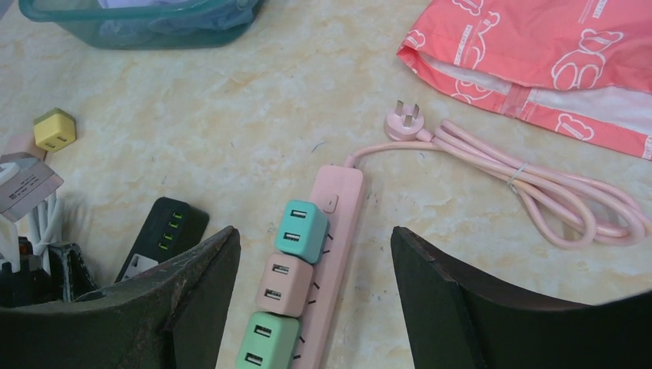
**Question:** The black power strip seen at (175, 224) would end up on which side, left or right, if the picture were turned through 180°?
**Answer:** right

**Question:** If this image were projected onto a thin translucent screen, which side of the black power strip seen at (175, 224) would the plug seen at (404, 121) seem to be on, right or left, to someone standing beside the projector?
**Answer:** right

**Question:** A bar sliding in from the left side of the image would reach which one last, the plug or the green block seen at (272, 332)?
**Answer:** the plug

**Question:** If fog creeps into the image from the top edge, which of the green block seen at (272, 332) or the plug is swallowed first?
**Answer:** the plug

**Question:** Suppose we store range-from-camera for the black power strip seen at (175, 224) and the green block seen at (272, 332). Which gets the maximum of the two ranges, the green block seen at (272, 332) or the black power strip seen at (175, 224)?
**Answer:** the black power strip

